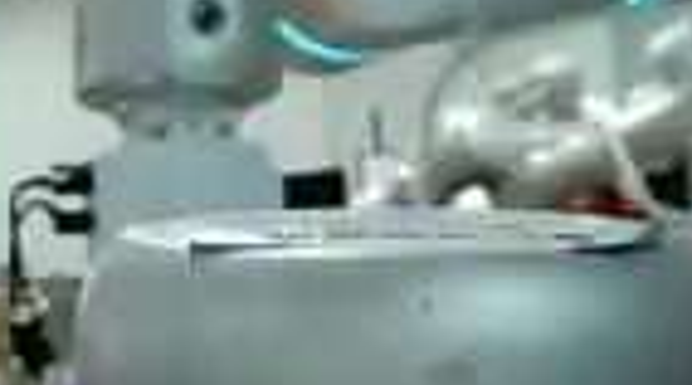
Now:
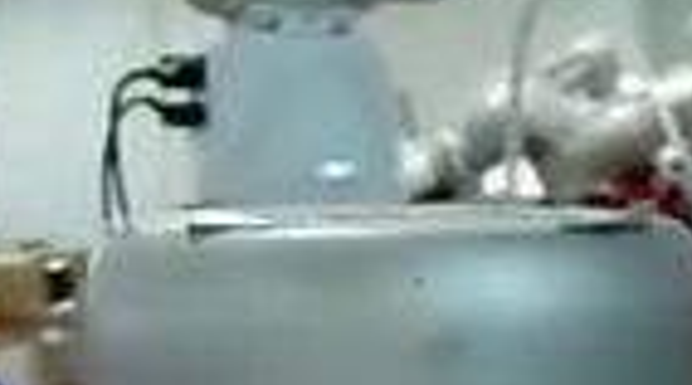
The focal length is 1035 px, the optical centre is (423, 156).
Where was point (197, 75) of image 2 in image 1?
[86, 182]
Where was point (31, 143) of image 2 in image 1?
[4, 169]
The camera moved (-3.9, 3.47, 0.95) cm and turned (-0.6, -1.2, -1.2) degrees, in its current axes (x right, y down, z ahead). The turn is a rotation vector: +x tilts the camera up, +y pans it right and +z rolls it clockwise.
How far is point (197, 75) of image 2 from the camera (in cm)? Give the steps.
Same point in image 1: (86, 182)
Lens distortion: too large to triangulate
Depth ~ 42.8 cm
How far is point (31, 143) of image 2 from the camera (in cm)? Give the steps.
Same point in image 1: (4, 169)
Lens distortion: too large to triangulate
Depth ~ 498.1 cm
